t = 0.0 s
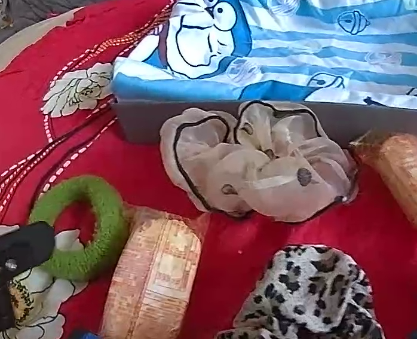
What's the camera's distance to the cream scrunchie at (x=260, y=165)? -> Along the camera's viewing axis, the cream scrunchie at (x=260, y=165) is 17.7 cm out.
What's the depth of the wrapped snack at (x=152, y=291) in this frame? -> The wrapped snack at (x=152, y=291) lies at roughly 16.7 cm from the camera.
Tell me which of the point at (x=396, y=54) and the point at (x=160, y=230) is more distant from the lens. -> Looking at the point at (x=396, y=54) and the point at (x=160, y=230), the one further back is the point at (x=396, y=54).
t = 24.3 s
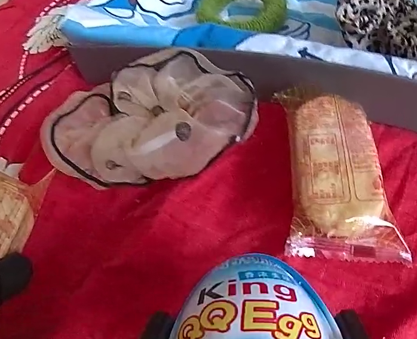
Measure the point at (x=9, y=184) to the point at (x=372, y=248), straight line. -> In the real scene, the point at (x=9, y=184) and the point at (x=372, y=248) are separated by 16.8 cm, point to point.
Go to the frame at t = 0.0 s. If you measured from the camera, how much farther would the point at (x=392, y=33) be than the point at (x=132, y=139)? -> From the viewpoint, the point at (x=392, y=33) is farther than the point at (x=132, y=139) by approximately 6.2 cm.
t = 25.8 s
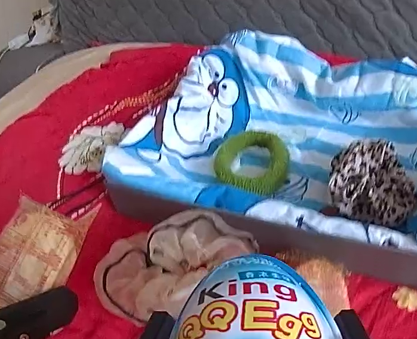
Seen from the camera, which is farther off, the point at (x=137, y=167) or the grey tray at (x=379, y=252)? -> Depth comparison of the point at (x=137, y=167) and the grey tray at (x=379, y=252): the farther is the point at (x=137, y=167).
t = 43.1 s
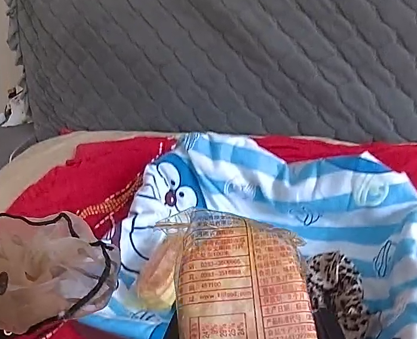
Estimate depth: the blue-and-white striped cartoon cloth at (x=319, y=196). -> Measured from the camera, the blue-and-white striped cartoon cloth at (x=319, y=196) is 36.4 cm away.
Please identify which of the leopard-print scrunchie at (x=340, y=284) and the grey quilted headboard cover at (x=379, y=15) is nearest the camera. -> In the comparison between the leopard-print scrunchie at (x=340, y=284) and the grey quilted headboard cover at (x=379, y=15), the closer to the camera is the leopard-print scrunchie.
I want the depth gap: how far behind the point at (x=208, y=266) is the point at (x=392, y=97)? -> The extra depth of the point at (x=392, y=97) over the point at (x=208, y=266) is 44.5 cm.
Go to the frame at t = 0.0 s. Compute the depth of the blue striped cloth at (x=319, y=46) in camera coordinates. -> The blue striped cloth at (x=319, y=46) has a depth from the camera of 35.2 cm.
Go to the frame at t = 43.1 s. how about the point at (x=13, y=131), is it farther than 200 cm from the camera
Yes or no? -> no
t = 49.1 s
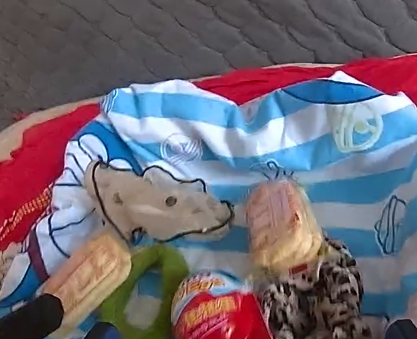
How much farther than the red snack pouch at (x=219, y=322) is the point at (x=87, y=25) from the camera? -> The camera's distance to the point at (x=87, y=25) is greater than its distance to the red snack pouch at (x=219, y=322) by 39.4 cm.
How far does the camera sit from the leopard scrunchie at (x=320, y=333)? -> The leopard scrunchie at (x=320, y=333) sits 15.9 cm from the camera.
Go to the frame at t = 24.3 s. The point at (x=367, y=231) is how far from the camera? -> Judging by eye, the point at (x=367, y=231) is 13.7 cm from the camera.
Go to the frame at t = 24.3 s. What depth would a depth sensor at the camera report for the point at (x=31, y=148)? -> In camera coordinates, the point at (x=31, y=148) has a depth of 25.6 cm.
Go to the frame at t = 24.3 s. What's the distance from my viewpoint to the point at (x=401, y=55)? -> The z-distance from the camera to the point at (x=401, y=55) is 19.6 cm.
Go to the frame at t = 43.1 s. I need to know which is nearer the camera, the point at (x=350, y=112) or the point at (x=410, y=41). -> From the camera's viewpoint, the closer of the point at (x=350, y=112) and the point at (x=410, y=41) is the point at (x=410, y=41).
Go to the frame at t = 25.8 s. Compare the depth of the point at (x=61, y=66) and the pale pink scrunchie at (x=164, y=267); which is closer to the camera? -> Checking the point at (x=61, y=66) against the pale pink scrunchie at (x=164, y=267), the one with less depth is the pale pink scrunchie at (x=164, y=267).
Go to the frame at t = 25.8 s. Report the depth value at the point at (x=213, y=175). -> From the lens, the point at (x=213, y=175) is about 36.7 cm away.
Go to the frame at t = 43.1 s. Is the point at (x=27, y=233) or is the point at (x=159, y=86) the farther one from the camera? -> Between the point at (x=27, y=233) and the point at (x=159, y=86), the one lying at greater depth is the point at (x=159, y=86).
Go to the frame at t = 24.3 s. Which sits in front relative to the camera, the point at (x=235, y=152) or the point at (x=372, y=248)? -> Between the point at (x=372, y=248) and the point at (x=235, y=152), the nearer to the camera turns out to be the point at (x=372, y=248).
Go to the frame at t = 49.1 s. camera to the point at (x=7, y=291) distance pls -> The camera sees the point at (x=7, y=291) at a depth of 25.5 cm.
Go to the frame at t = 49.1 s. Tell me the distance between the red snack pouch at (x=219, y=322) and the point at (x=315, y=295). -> The real-world distance between the red snack pouch at (x=219, y=322) and the point at (x=315, y=295) is approximately 5.7 cm.
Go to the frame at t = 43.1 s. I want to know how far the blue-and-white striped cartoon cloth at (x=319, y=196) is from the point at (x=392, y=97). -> The blue-and-white striped cartoon cloth at (x=319, y=196) and the point at (x=392, y=97) sit about 30.6 cm from each other.
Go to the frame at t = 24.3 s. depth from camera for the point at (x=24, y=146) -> From where the picture was taken, the point at (x=24, y=146) is about 26.0 cm away.
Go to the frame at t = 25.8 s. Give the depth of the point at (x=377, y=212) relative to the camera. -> Relative to the camera, the point at (x=377, y=212) sits at a depth of 25.5 cm.
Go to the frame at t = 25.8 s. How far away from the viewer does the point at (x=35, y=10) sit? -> The distance from the camera to the point at (x=35, y=10) is 119.2 cm.
